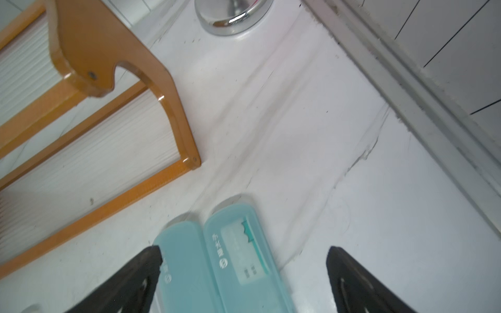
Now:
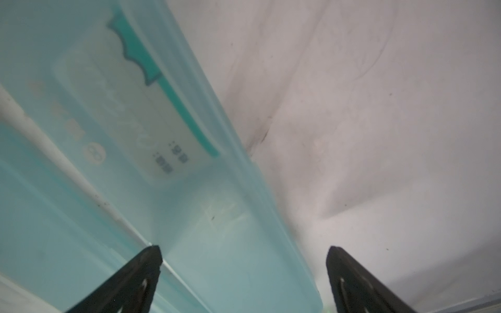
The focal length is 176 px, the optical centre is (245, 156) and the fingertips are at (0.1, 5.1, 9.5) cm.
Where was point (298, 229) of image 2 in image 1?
out of view
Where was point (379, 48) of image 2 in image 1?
[347, 224]
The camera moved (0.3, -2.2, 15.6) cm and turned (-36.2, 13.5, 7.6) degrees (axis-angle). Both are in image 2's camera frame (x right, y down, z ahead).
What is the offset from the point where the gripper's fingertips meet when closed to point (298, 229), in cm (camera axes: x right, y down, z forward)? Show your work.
In image 1: out of view, so can't triangulate
Depth by eye ≈ 11.3 cm
Right of the camera ≈ 3.4 cm
Down from the camera ≈ 4.4 cm
From the fingertips = (right, down, depth) - fingertips = (3.4, 4.4, 11.3) - (0.1, 5.1, 9.5) = (3.3, -0.7, 1.8) cm
Between the fingers? no
